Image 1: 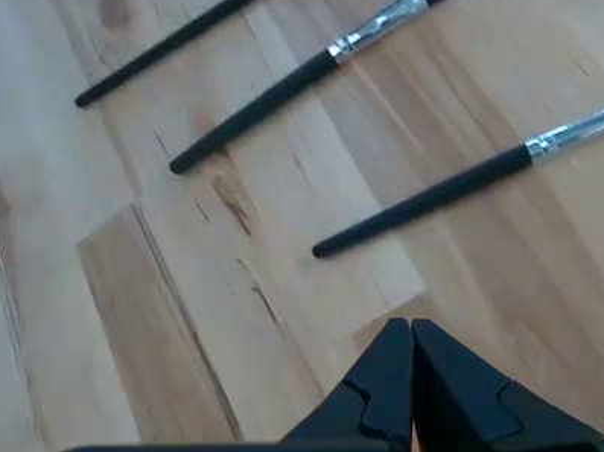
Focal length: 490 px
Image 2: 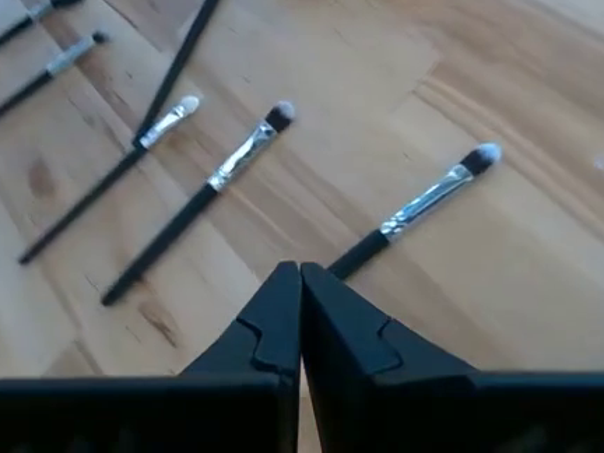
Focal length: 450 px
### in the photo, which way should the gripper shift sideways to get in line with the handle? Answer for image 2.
Left.

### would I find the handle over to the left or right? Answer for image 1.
Right.

